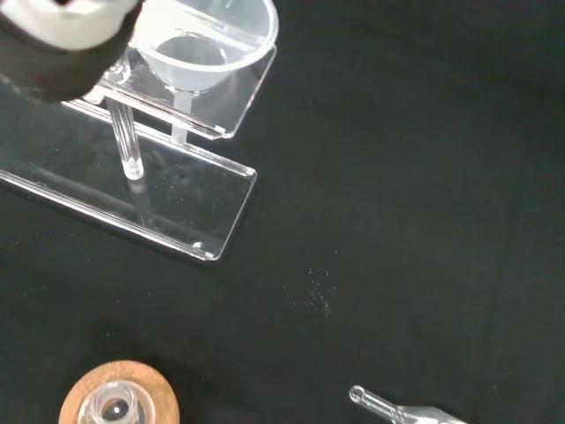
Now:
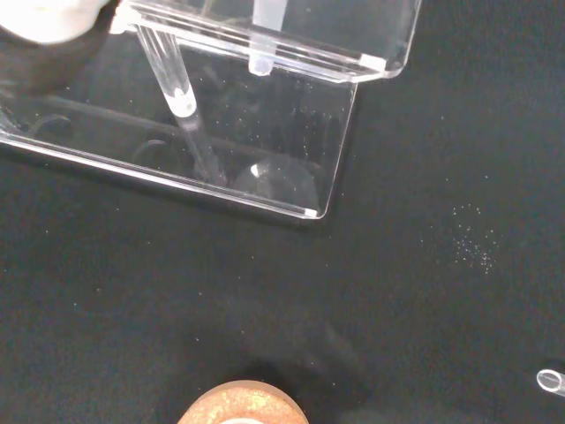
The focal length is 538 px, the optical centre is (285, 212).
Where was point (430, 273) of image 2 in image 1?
[286, 309]
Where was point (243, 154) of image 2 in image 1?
[169, 210]
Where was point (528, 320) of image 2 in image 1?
[350, 352]
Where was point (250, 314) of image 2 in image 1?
[150, 320]
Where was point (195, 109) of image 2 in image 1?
[142, 175]
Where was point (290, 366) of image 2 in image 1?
[173, 361]
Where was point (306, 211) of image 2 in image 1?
[206, 254]
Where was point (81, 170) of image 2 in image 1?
[52, 204]
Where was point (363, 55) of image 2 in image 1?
[216, 126]
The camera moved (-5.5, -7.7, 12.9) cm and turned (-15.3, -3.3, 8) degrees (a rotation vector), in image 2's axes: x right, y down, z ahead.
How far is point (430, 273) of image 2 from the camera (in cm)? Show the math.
Match in image 1: (286, 309)
Lens distortion: small
Without the rotation = (286, 309) rotated by (15.3, 3.3, -8) degrees = (320, 161)
Parallax in y = 161 - 273 = -112 px
Pixels from centre = 161 - 212 = -51 px
Depth = (focal length * move down - pixels from centre * move ahead) / parallax = (538 * (-7.7) - (-51) * 12.9) / (-112) = (-4142.6 - (-657.9)) / (-112) = -3484.7 / (-112) = 31.1 cm
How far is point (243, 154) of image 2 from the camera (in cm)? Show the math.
Match in image 1: (169, 210)
Lens distortion: small
Without the rotation = (169, 210) rotated by (15.3, 3.3, -8) degrees = (188, 79)
Parallax in y = 79 - 154 = -75 px
Pixels from centre = 79 - 212 = -133 px
Depth = (focal length * move down - pixels from centre * move ahead) / parallax = (538 * (-7.7) - (-133) * 12.9) / (-75) = (-4142.6 - (-1715.7)) / (-75) = -2426.9 / (-75) = 32.4 cm
